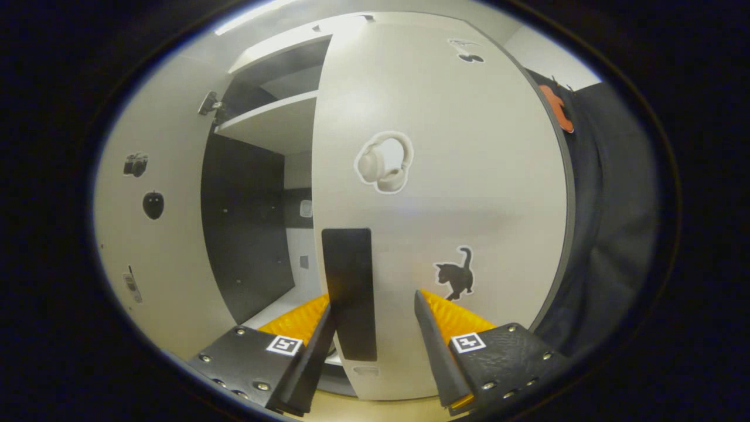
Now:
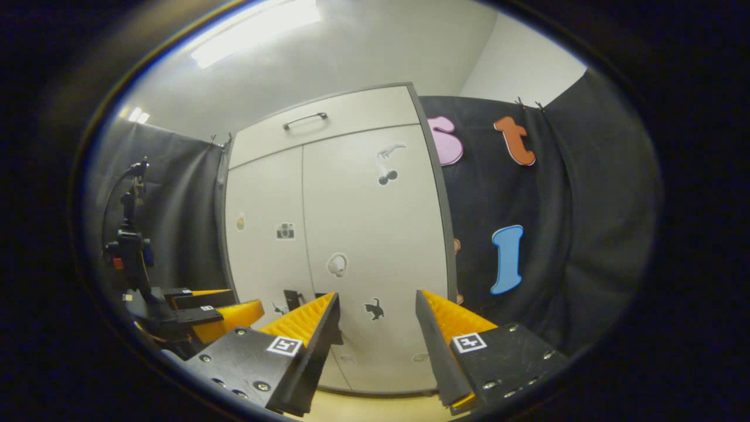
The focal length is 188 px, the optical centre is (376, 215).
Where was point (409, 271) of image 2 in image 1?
[526, 191]
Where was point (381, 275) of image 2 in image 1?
[482, 193]
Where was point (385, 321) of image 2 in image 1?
[468, 299]
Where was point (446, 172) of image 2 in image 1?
hidden
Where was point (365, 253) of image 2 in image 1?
[452, 142]
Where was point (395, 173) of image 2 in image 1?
[480, 56]
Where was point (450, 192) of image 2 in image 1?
hidden
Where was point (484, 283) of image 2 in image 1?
hidden
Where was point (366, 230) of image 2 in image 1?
[451, 104]
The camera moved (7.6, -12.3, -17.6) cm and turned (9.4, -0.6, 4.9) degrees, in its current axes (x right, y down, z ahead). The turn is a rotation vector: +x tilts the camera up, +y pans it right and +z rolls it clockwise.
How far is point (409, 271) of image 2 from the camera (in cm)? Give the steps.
Match in image 1: (526, 191)
Lens distortion: too large to triangulate
Depth by eye ≈ 30.3 cm
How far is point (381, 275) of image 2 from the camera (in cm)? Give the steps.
Match in image 1: (482, 193)
Lens distortion: too large to triangulate
Depth by eye ≈ 30.9 cm
